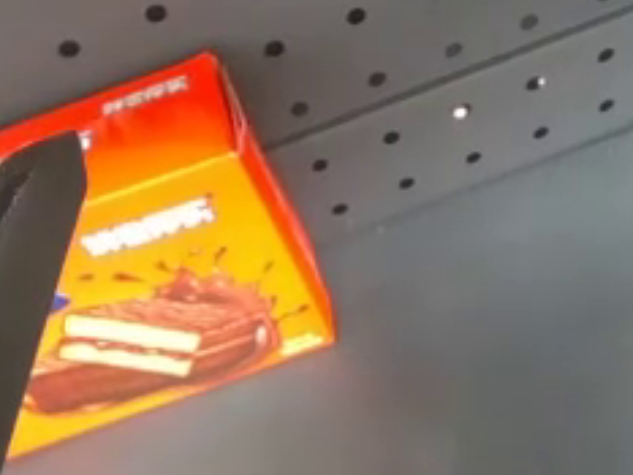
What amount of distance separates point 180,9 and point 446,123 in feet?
0.321

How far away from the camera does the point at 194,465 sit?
0.923ft

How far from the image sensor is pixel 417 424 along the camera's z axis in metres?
0.272

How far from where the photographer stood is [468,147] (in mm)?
296

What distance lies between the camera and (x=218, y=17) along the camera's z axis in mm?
234

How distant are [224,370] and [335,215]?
6.4cm

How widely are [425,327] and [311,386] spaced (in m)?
0.042

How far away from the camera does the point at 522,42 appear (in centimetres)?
26.7

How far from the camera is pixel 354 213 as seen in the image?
1.004 feet

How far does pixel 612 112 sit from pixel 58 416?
21.0 cm

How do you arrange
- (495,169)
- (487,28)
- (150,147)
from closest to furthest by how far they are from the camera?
(150,147) < (487,28) < (495,169)

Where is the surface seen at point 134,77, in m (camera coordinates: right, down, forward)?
(-0.048, -0.043, 0.241)

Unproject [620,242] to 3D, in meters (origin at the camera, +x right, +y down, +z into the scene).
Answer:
(0.101, 0.001, 0.288)

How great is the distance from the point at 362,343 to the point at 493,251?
0.177 feet

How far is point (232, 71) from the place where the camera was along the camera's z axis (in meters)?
0.248

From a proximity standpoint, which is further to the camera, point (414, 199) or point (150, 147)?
point (414, 199)

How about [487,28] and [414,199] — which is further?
[414,199]

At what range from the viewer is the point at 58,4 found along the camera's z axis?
0.219 m

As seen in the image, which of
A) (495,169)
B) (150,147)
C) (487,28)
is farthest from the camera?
(495,169)

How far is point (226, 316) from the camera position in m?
0.263

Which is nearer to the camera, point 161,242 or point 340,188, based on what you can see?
point 161,242

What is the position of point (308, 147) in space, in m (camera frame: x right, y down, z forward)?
(-0.002, -0.028, 0.277)

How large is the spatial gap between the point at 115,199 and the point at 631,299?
162mm
